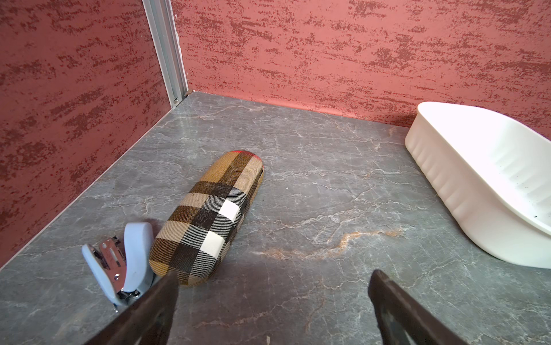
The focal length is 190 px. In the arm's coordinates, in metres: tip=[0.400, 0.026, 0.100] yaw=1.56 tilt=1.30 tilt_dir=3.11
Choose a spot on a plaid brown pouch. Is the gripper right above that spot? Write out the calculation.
Plaid brown pouch: at (208, 218)
Where the gripper would land: (262, 330)
Gap right in the picture ≈ -0.053 m
Gap up in the picture ≈ 0.068 m
Picture right, in the arm's axes = (cos(yaw), sin(yaw)) = (cos(1.56), sin(1.56)) = (0.011, 1.000)
Picture up, in the arm's axes = (-sin(yaw), cos(yaw)) = (-1.000, 0.011)
Move = gap right · picture right + gap up · picture up = -0.053 · (0.011, 1.000) + 0.068 · (-1.000, 0.011) = (-0.069, -0.052) m
Target = tip + move = (0.400, 0.026) + (-0.069, -0.052) = (0.331, -0.026) m
Distance to move = √((-0.069)² + (-0.052)²) = 0.086 m
Lined up (within 0.02 m)? 0.086 ≥ 0.02, so no
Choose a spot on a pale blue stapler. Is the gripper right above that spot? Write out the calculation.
Pale blue stapler: at (125, 263)
Where the gripper would land: (262, 330)
Gap right in the picture ≈ -0.114 m
Gap up in the picture ≈ 0.036 m
Picture right, in the arm's axes = (cos(yaw), sin(yaw)) = (cos(1.56), sin(1.56)) = (0.011, 1.000)
Picture up, in the arm's axes = (-sin(yaw), cos(yaw)) = (-1.000, 0.011)
Move = gap right · picture right + gap up · picture up = -0.114 · (0.011, 1.000) + 0.036 · (-1.000, 0.011) = (-0.037, -0.114) m
Target = tip + move = (0.400, 0.026) + (-0.037, -0.114) = (0.363, -0.088) m
Distance to move = √((-0.037)² + (-0.114)²) = 0.120 m
Lined up (within 0.02 m)? 0.120 ≥ 0.02, so no
